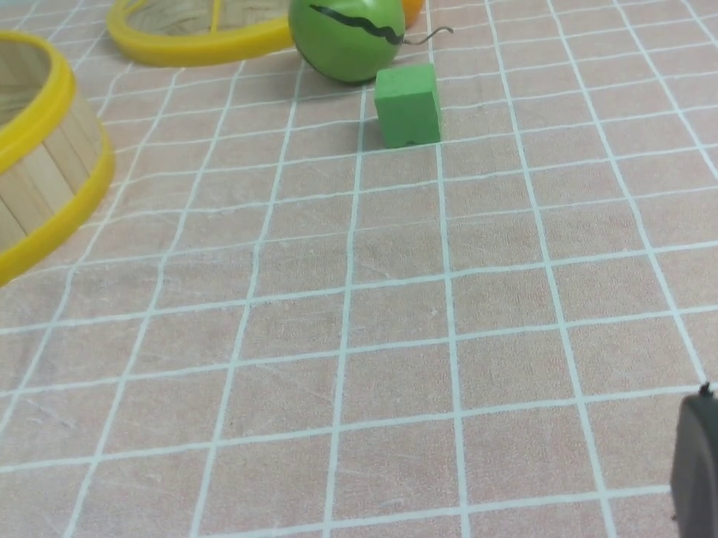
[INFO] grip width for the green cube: 3.6 cm.
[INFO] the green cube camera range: 39.9 cm.
